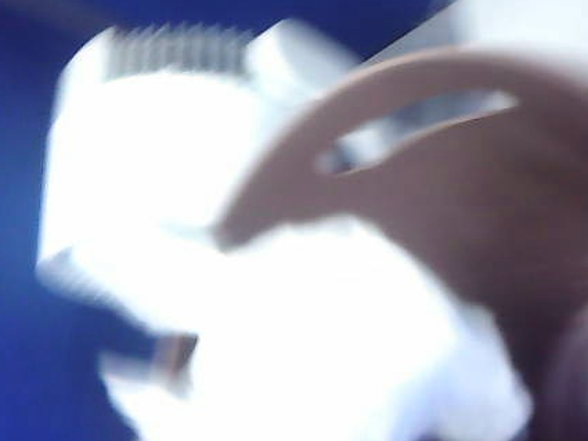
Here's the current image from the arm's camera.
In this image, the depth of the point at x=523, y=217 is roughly 27 centimetres.
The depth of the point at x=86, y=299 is 49 centimetres.
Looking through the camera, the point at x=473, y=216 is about 27 centimetres away.
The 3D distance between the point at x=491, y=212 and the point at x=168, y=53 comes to 23 centimetres.
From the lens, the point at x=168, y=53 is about 39 centimetres away.
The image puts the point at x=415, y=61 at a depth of 18 centimetres.
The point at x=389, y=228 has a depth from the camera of 27 centimetres.
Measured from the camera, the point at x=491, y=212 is 27 centimetres away.
